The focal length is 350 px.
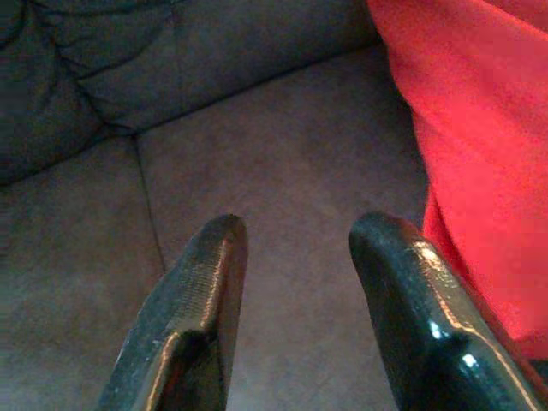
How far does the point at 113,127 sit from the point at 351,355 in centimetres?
39.8

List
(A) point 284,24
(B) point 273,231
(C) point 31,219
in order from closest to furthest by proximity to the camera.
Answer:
1. (B) point 273,231
2. (C) point 31,219
3. (A) point 284,24

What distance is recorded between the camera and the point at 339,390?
0.860 ft

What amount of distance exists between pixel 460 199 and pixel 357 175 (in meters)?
0.104

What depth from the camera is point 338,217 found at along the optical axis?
0.322m

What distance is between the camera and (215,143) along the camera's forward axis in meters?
0.413

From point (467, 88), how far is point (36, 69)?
44.0 centimetres

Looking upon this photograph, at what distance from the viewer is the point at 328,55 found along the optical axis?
1.540 ft

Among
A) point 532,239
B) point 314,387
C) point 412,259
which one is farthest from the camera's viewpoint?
point 314,387

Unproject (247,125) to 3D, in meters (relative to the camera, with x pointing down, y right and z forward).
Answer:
(-0.096, -0.036, 0.418)

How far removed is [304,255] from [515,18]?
24.7 cm

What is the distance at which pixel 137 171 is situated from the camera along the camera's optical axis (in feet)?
1.380

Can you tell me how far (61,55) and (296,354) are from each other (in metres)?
0.409

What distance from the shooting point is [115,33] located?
1.297ft

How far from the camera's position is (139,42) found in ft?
1.330

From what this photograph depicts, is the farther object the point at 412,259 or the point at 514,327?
the point at 514,327

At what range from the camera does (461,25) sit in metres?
0.279

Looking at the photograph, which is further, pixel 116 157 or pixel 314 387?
pixel 116 157

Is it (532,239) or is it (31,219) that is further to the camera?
(31,219)

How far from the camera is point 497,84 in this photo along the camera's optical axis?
25.7cm

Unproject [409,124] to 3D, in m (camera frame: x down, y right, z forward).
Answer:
(-0.087, 0.142, 0.371)

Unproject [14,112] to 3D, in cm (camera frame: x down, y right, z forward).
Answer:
(-10.7, -30.0, 39.6)

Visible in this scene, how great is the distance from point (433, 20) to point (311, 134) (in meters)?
0.154
